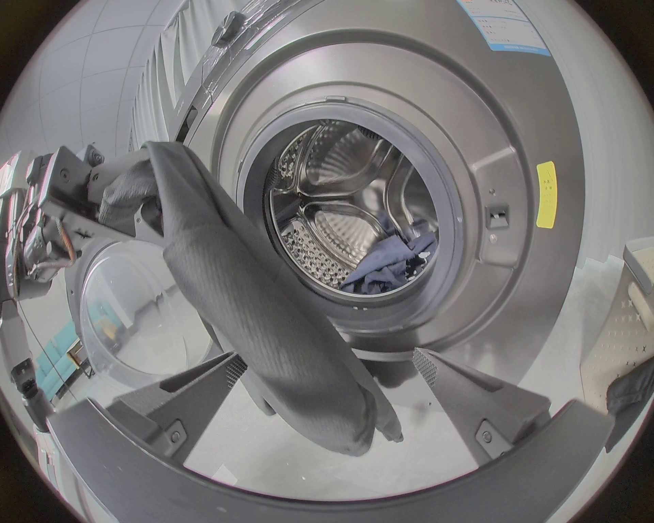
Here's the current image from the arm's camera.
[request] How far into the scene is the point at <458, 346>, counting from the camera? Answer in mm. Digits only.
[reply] 189
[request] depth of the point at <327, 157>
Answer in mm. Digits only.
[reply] 460
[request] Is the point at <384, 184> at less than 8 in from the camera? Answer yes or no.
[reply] no
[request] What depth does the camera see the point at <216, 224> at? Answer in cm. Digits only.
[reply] 8.3
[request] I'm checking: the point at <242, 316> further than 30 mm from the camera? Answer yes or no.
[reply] yes
